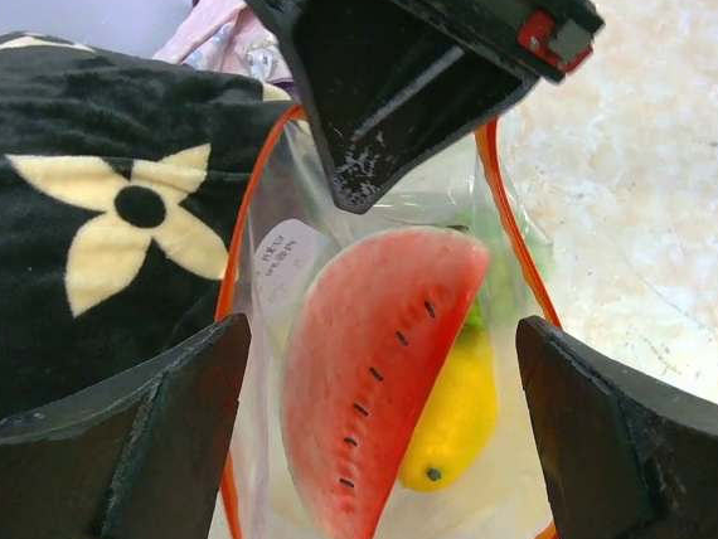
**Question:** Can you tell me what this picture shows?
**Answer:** A black gripper is over an open clear bag with orange edges that holds a toy-like watermelon slice and a yellow fruit, next to a dark fabric with a cream flower on it.

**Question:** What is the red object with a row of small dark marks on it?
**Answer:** A watermelon slice

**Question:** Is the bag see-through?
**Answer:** Yes, it's clear.

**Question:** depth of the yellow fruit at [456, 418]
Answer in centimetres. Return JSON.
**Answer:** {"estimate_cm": 26.9}

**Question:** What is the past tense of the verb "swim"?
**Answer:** Swam

